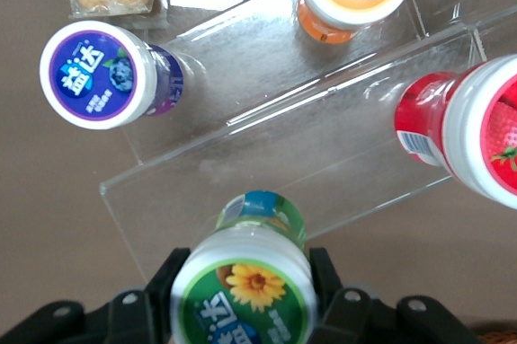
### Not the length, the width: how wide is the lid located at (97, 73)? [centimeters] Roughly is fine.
Approximately 6 centimeters.

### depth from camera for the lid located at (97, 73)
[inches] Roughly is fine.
Approximately 7 inches.

